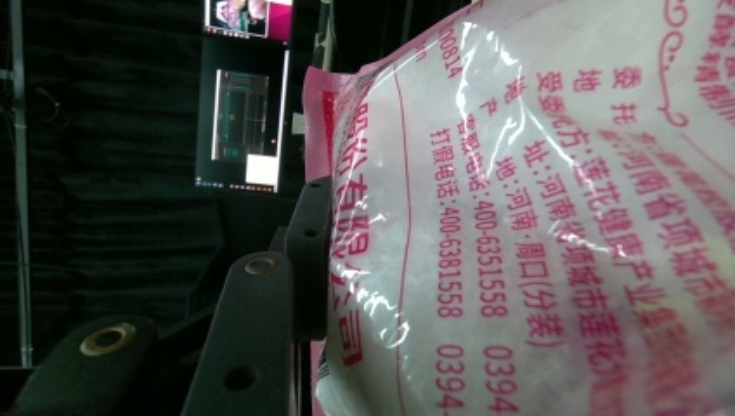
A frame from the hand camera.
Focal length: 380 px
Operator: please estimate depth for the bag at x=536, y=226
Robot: That's 7.4 cm.
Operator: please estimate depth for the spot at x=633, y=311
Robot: That's 6.3 cm.
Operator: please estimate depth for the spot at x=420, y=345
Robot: That's 6.9 cm.
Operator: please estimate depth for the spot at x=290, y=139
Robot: That's 173.5 cm.
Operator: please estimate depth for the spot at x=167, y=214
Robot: That's 204.3 cm.
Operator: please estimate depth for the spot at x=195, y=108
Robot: That's 194.8 cm.
